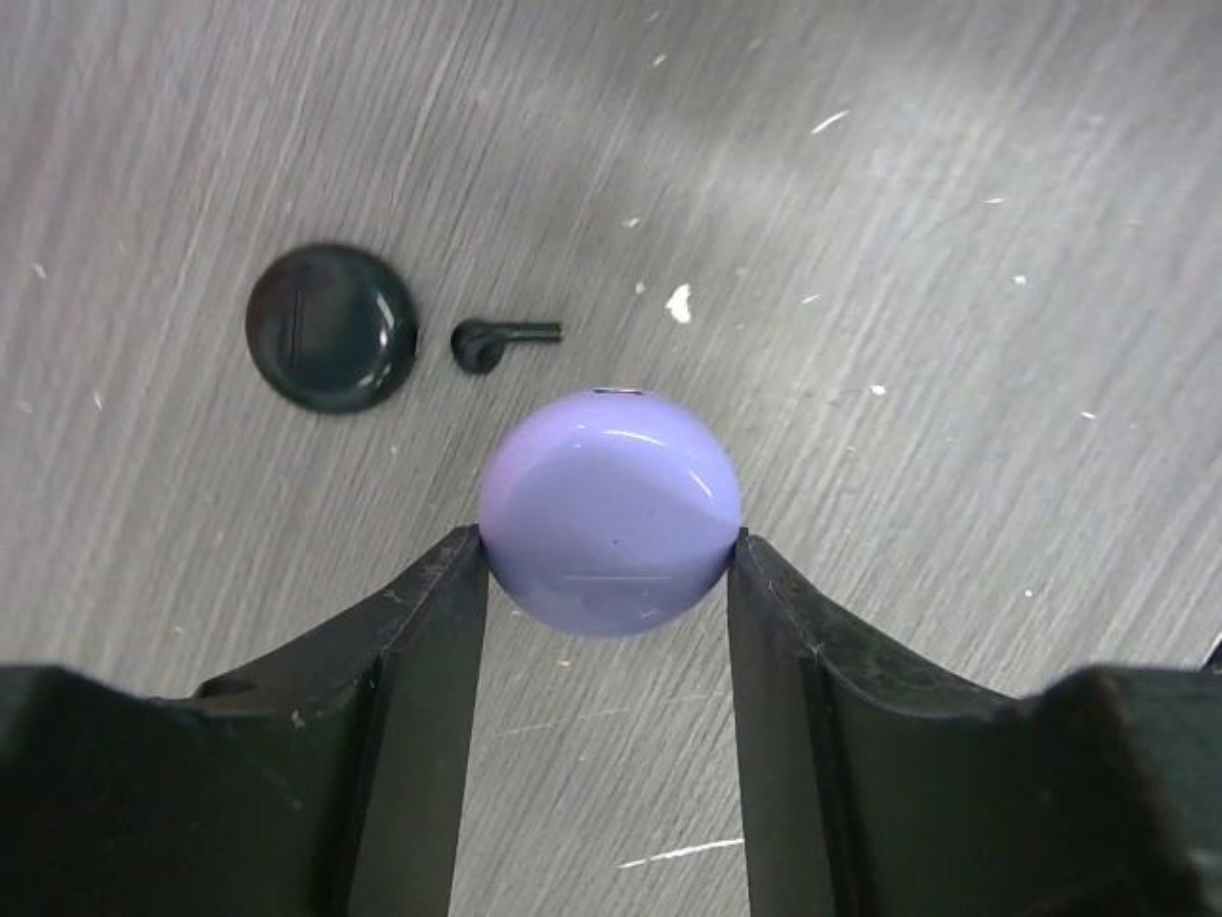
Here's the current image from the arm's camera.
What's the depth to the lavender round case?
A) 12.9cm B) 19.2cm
A)
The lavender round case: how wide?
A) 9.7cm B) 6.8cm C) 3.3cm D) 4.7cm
D)
